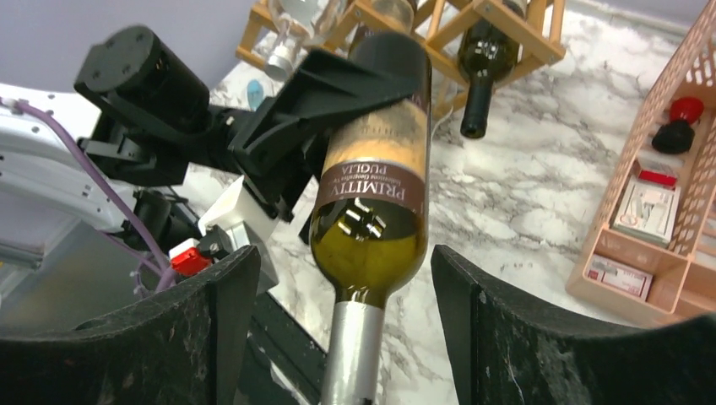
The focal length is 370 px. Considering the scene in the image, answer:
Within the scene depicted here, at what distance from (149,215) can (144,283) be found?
0.179 meters

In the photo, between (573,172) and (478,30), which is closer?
(478,30)

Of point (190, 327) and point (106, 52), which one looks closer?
point (190, 327)

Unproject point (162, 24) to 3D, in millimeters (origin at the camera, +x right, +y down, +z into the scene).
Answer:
(-391, -356, 716)

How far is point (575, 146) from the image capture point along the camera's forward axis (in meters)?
0.541

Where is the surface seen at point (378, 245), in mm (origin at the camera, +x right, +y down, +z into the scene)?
(10, 22, 203)

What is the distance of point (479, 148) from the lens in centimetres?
58.3

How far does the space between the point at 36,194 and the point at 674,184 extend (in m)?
0.774

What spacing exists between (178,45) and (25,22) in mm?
241

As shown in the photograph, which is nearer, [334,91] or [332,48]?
[334,91]

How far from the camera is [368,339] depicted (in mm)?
189

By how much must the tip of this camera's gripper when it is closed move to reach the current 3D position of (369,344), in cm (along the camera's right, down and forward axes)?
(1.0, 5.3, 3.9)

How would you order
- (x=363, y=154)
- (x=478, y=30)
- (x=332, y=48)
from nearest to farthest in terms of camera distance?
(x=363, y=154) → (x=478, y=30) → (x=332, y=48)

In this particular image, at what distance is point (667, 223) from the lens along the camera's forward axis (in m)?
0.403

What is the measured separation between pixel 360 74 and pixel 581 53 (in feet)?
1.743

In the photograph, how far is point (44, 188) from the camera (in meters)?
0.443

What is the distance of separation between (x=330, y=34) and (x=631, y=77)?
1.529 ft

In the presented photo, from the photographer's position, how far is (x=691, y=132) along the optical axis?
0.468 meters

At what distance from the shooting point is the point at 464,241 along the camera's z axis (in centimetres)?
53.1

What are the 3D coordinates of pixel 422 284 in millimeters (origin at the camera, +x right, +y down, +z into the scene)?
(89, 114, 524)

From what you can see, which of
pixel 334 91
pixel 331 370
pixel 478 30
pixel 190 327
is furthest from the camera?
pixel 478 30

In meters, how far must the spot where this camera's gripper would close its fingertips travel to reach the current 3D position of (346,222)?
0.060

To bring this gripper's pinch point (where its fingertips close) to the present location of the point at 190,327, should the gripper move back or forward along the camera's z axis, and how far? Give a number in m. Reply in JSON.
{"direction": "back", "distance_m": 0.063}

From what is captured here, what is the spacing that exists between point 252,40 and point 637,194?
1.861ft

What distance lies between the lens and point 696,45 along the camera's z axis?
1.164ft

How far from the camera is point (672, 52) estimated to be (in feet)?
1.830

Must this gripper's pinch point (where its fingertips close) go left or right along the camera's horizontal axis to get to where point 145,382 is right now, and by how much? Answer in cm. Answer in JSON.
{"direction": "left", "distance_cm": 3.5}
